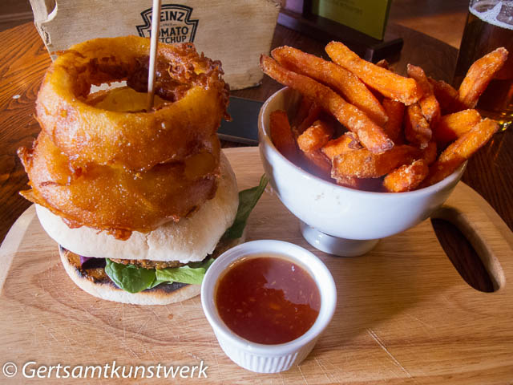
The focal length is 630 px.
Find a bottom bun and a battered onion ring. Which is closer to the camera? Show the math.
Bottom bun: at (142, 296), depth ≈ 35.3 cm
Battered onion ring: at (119, 189), depth ≈ 31.5 cm
Depths: 31.5 < 35.3
Closer: battered onion ring
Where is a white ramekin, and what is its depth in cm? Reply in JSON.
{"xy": [259, 350], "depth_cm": 30.4}
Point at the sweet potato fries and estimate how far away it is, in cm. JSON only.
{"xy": [378, 119], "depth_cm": 32.5}
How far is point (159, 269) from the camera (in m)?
0.351
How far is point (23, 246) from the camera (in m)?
0.384
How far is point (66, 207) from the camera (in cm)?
31.9
